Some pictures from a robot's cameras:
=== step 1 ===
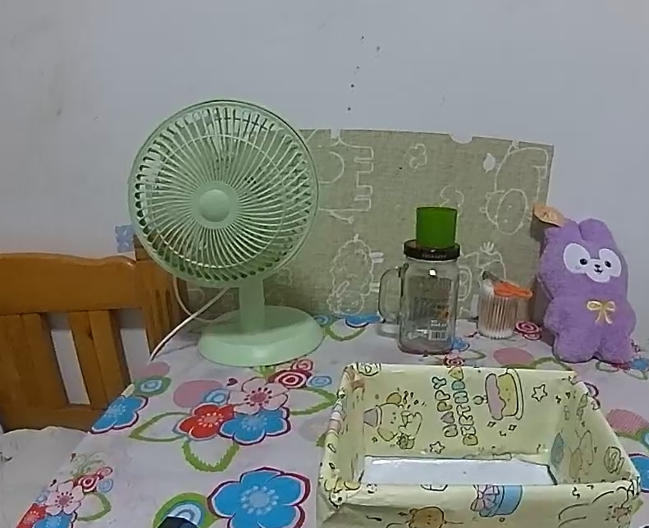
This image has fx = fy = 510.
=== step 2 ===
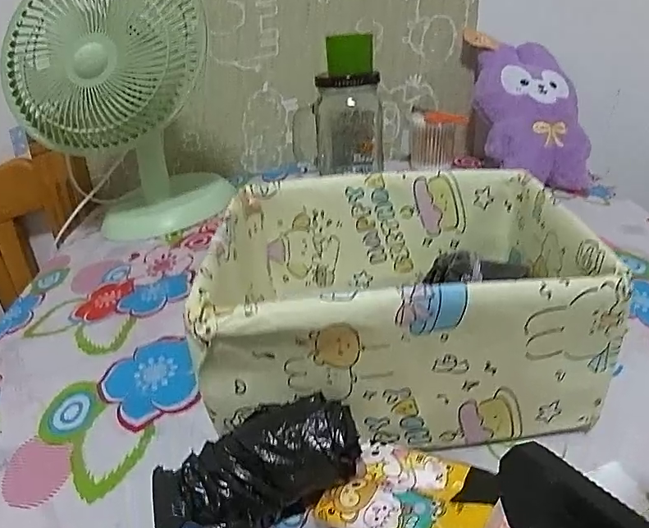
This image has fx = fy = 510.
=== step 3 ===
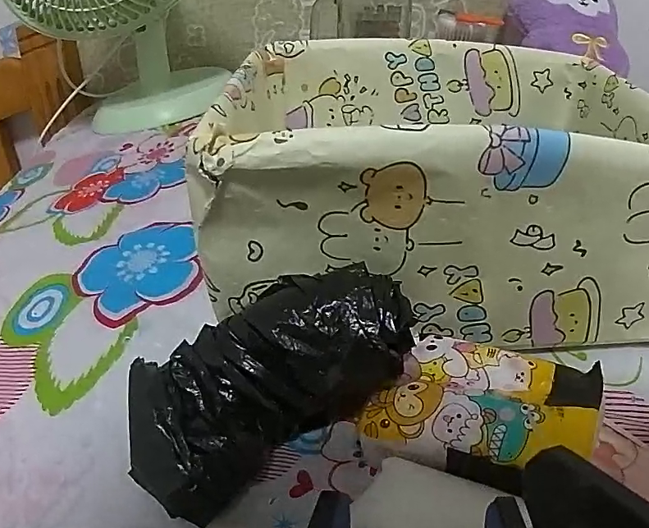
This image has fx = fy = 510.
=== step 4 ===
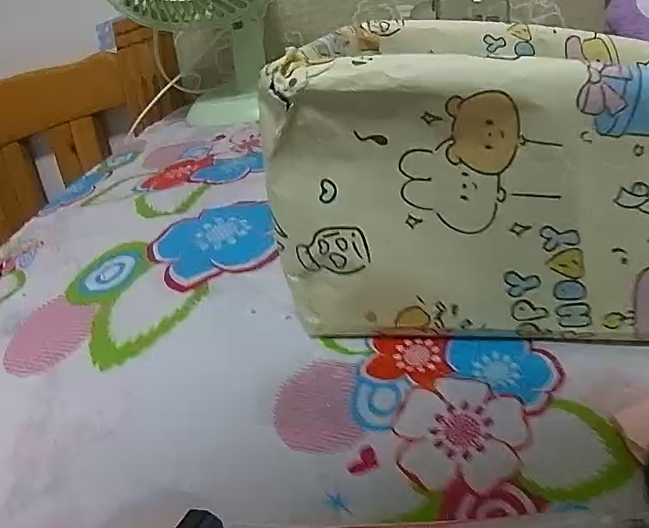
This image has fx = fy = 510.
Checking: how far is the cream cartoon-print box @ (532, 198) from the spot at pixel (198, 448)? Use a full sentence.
The actual distance between the cream cartoon-print box @ (532, 198) and the spot at pixel (198, 448) is close to 12.7 centimeters.
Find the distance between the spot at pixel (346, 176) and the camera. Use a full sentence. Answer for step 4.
The distance from the camera to the spot at pixel (346, 176) comes out to 14.5 centimeters.
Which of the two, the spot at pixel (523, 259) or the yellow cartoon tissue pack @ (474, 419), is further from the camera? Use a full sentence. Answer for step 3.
Looking at the spot at pixel (523, 259) and the yellow cartoon tissue pack @ (474, 419), the one further back is the spot at pixel (523, 259).
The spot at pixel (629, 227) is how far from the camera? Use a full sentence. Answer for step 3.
Relative to the camera, the spot at pixel (629, 227) sits at a depth of 15.3 centimeters.
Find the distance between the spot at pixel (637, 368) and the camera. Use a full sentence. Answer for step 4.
Judging by eye, the spot at pixel (637, 368) is 14.9 centimeters from the camera.
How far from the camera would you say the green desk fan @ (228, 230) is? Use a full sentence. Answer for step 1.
From where the picture was taken, the green desk fan @ (228, 230) is about 54.3 centimeters away.
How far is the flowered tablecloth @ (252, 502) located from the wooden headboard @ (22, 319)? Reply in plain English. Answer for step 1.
Straight-line distance, the flowered tablecloth @ (252, 502) to the wooden headboard @ (22, 319): 69.6 centimeters.
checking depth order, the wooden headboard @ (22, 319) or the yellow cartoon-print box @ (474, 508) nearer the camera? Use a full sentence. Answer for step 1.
Of the wooden headboard @ (22, 319) and the yellow cartoon-print box @ (474, 508), the lower depth value goes to the yellow cartoon-print box.
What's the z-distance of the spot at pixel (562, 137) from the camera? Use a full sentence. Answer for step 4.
From where the picture was taken, the spot at pixel (562, 137) is about 12.2 centimeters away.
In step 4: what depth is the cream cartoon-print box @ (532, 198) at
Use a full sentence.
The cream cartoon-print box @ (532, 198) sits 13.5 centimeters from the camera.
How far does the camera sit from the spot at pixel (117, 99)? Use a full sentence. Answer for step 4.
The depth of the spot at pixel (117, 99) is 65.8 centimeters.
